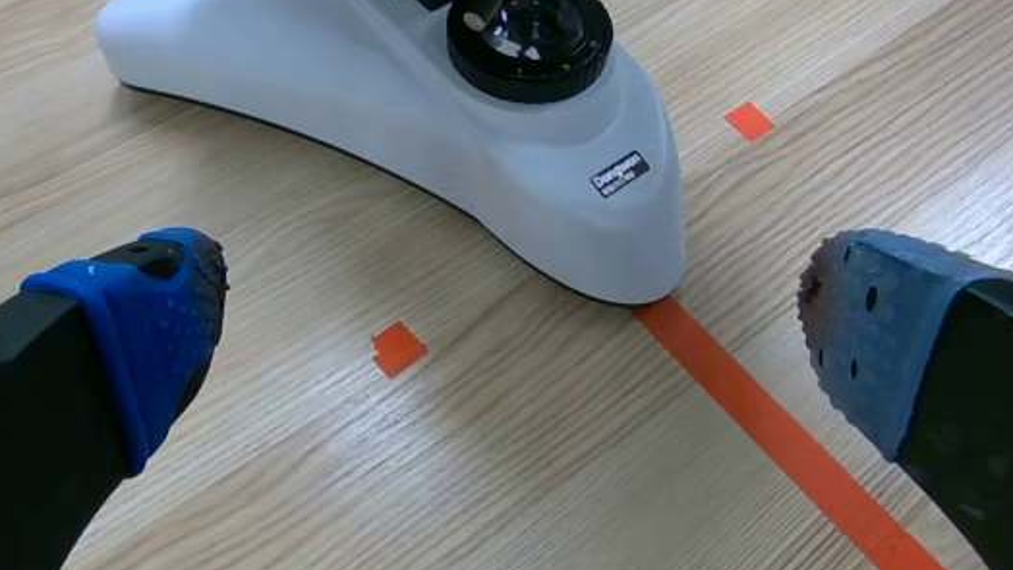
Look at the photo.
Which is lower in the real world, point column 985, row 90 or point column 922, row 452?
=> point column 985, row 90
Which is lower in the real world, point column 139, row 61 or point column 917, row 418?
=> point column 139, row 61
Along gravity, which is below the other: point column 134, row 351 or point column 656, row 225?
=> point column 656, row 225
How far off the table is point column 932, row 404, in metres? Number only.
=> 0.203
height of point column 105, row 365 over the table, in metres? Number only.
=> 0.203
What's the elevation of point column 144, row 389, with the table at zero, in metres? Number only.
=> 0.195
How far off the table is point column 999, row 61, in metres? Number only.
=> 0.000
